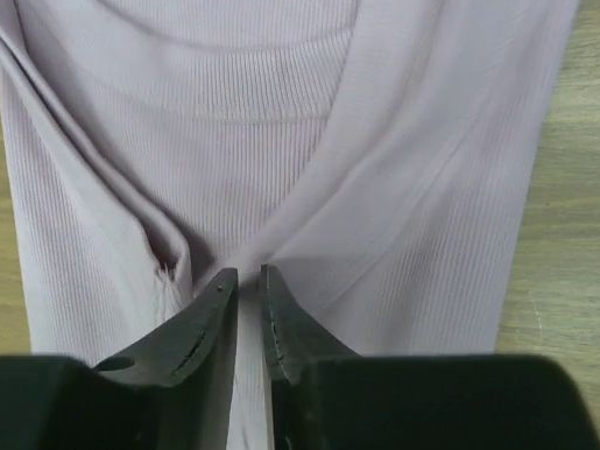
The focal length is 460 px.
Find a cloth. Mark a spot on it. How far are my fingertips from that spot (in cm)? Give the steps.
Where the fingertips would meet: at (248, 278), depth ≈ 14.9 cm
Cloth: at (320, 107), depth ≈ 15.4 cm
Forward = object depth - fingertip depth = 15.4 - 14.9 = 0.5 cm
Right of the fingertips ≈ 2.4 cm
Down from the fingertips ≈ -5.6 cm
Straight-line distance = sqrt(forward^2 + right^2 + down^2) = sqrt(0.5^2 + 2.4^2 + (-5.6)^2) = 6.1 cm
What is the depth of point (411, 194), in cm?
15.0
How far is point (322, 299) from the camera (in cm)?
16.6
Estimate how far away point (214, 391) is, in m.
0.095
